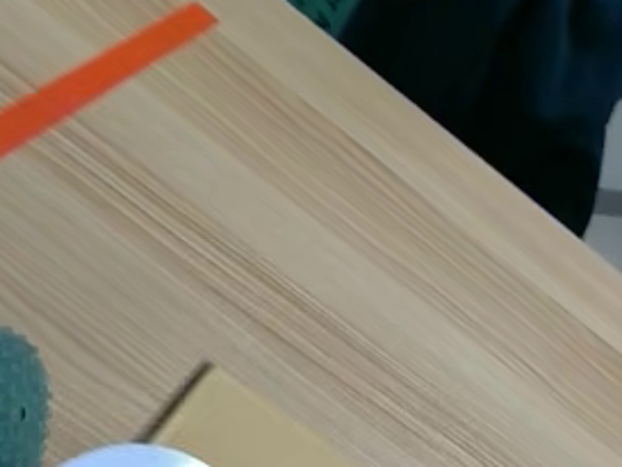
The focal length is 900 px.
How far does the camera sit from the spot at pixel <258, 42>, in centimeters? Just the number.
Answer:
59
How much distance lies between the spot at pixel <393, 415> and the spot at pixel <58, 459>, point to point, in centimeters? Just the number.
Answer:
16
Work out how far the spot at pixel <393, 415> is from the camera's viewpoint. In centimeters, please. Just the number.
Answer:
45
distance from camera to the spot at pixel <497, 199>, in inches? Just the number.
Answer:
23
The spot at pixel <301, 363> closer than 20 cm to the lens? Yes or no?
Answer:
no
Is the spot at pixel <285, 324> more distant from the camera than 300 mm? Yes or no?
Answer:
yes
